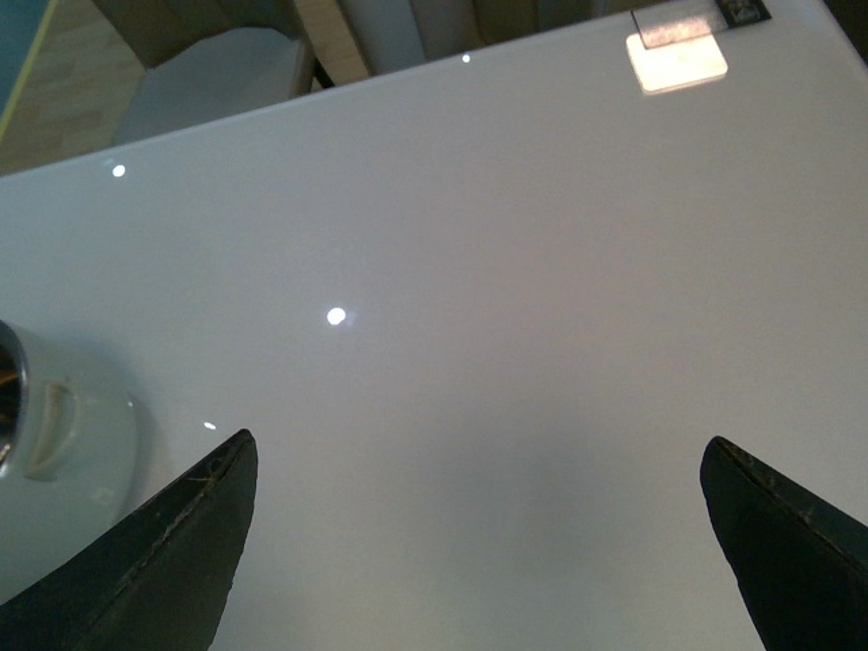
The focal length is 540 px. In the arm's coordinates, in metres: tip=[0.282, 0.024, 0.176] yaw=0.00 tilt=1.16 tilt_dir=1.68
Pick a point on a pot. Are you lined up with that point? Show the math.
Pot: pixel (54, 434)
Where the gripper would land, going straight down: (550, 644)
Error right in the picture ≈ -0.358 m
Error up in the picture ≈ 0.131 m
Picture right, in the arm's axes = (cos(yaw), sin(yaw)) = (cos(0.00), sin(0.00)) = (1.000, 0.000)
Picture up, in the arm's axes = (-sin(yaw), cos(yaw)) = (0.000, 1.000)
Move = error right × picture right + error up × picture up = -0.358 × (1.000, 0.000) + 0.131 × (0.000, 1.000) = (-0.358, 0.131) m
Goal = tip + move = (0.282, 0.024) + (-0.358, 0.131) = (-0.076, 0.155) m
Distance to move = √((-0.358)² + 0.131²) = 0.381 m
Lined up (within 0.02 m)? 0.381 ≥ 0.02, so no
